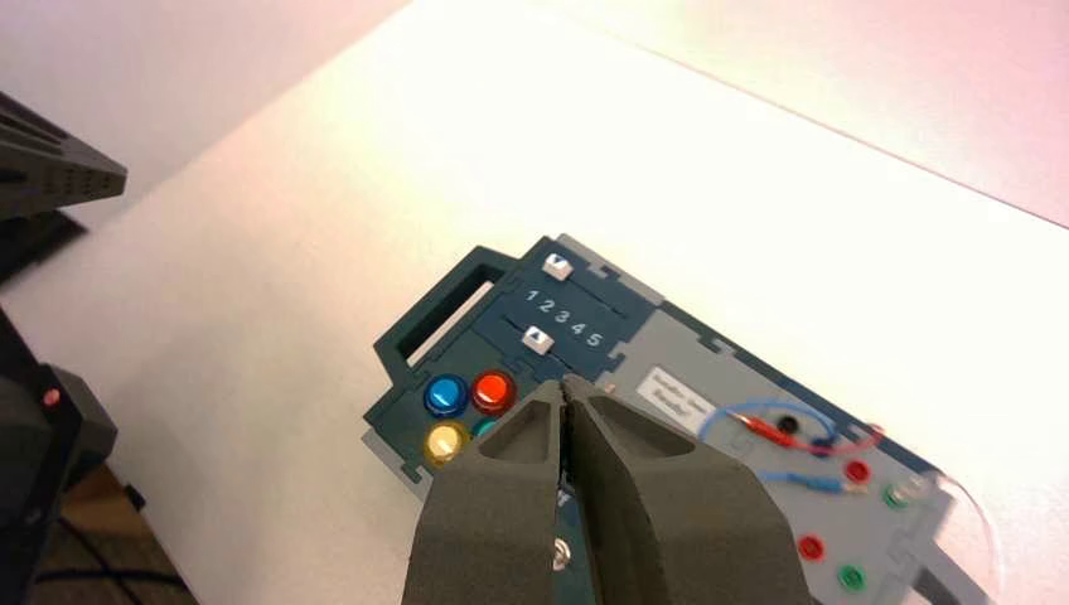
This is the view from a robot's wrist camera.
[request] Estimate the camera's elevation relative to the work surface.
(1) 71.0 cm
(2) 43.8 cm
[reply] 2
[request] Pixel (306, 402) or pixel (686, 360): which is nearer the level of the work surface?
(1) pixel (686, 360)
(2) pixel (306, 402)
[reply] 2
